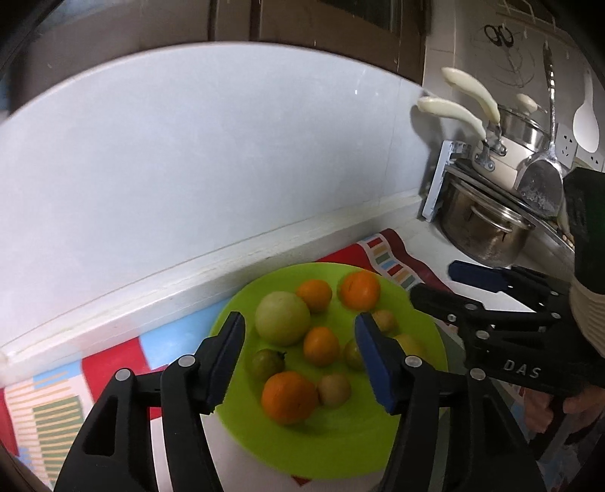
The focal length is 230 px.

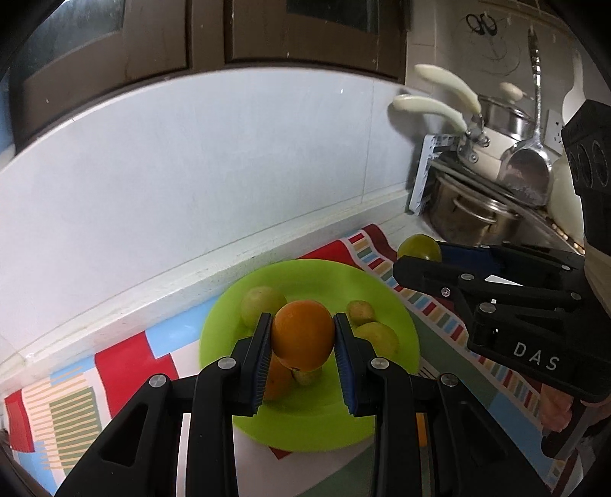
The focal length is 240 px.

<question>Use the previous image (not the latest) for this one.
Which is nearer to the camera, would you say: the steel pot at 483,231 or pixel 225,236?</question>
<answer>pixel 225,236</answer>
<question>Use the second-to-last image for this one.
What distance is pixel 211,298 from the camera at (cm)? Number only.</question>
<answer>22.1</answer>
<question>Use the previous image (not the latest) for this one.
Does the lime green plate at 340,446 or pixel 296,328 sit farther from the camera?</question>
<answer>pixel 296,328</answer>
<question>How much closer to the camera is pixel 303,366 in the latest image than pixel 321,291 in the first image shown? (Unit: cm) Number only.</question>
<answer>12.5</answer>
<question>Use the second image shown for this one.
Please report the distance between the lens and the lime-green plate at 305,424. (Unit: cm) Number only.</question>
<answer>16.0</answer>
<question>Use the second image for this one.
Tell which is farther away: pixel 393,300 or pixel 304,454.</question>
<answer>pixel 393,300</answer>
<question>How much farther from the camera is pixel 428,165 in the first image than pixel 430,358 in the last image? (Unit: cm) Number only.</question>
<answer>15.9</answer>
